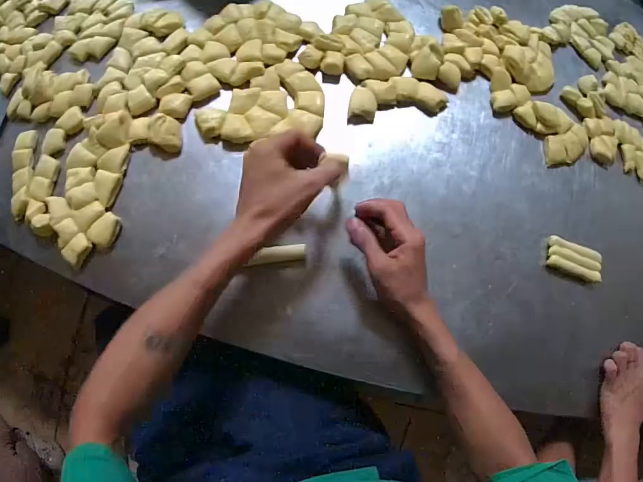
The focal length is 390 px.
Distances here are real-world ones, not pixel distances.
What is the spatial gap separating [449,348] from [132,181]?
1.365 feet

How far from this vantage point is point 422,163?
47.6 cm

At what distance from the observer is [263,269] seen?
43.1 centimetres

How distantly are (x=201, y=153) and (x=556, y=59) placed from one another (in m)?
0.603

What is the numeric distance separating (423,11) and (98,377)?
0.648 metres

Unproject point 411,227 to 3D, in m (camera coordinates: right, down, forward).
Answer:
(0.094, -0.014, 0.399)

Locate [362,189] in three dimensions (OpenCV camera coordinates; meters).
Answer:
(0.049, -0.062, 0.466)

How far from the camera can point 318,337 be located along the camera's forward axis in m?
0.416

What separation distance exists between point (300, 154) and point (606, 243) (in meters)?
0.457

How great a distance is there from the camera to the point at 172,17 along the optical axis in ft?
1.591

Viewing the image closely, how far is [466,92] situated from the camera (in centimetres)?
50.1

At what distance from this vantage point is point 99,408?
0.244 meters

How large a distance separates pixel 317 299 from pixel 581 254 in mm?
355

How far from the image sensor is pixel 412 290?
1.234 feet

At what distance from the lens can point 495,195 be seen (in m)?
0.472

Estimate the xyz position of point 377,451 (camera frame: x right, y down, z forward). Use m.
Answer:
(0.063, 0.248, 0.408)

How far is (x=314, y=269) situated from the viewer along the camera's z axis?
1.449ft
